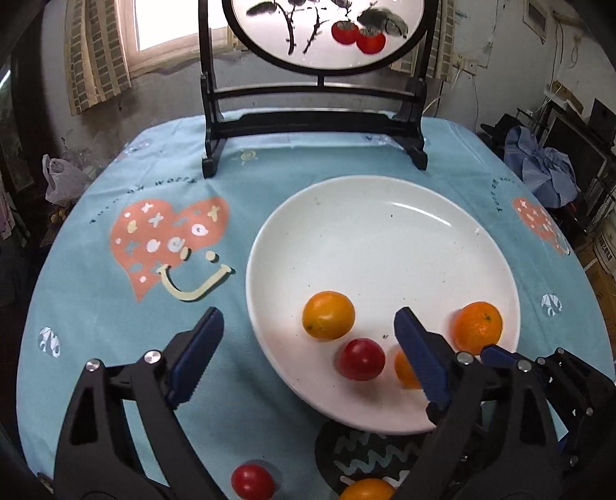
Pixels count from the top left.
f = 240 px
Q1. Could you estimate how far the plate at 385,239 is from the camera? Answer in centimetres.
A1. 23.9

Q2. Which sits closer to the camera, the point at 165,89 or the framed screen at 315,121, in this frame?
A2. framed screen at 315,121

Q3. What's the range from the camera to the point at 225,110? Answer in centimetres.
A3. 83.4

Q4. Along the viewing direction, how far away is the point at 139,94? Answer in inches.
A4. 26.5

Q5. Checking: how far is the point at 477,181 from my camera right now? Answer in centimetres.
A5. 33.1

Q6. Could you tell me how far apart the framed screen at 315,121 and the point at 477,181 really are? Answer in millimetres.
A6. 301

